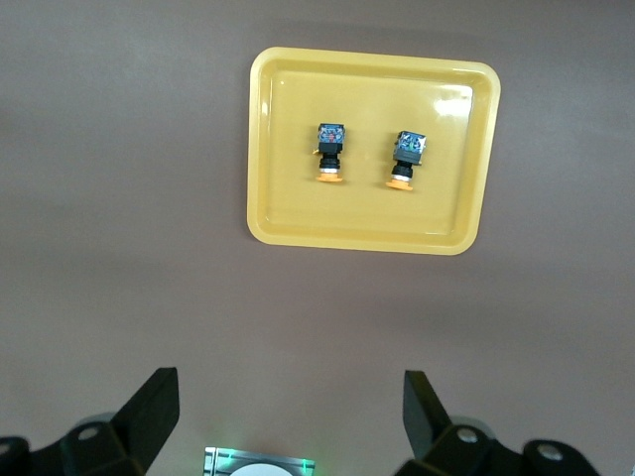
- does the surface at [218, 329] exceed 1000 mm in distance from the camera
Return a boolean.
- False
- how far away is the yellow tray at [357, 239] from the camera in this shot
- 562 mm
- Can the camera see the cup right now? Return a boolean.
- False
